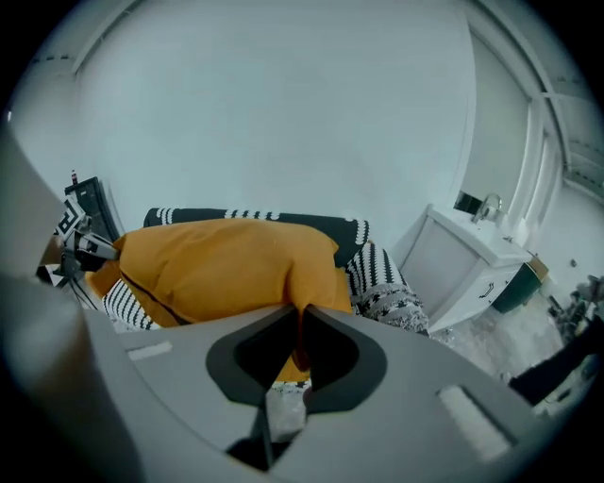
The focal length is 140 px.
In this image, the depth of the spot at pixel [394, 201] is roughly 0.710m.
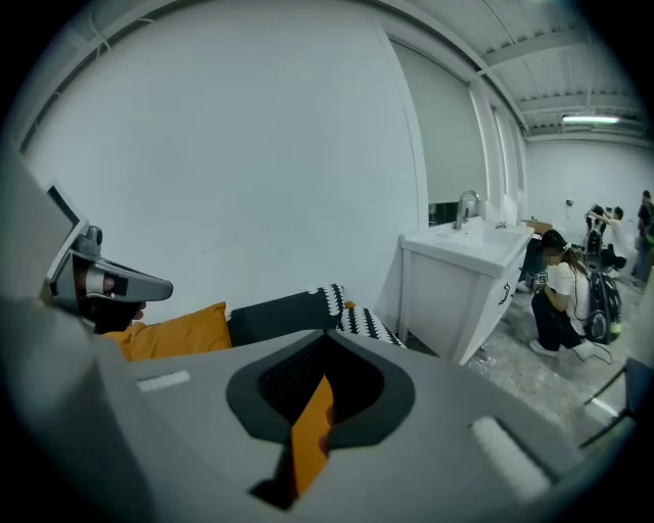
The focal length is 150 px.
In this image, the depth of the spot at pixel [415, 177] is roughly 0.724m.
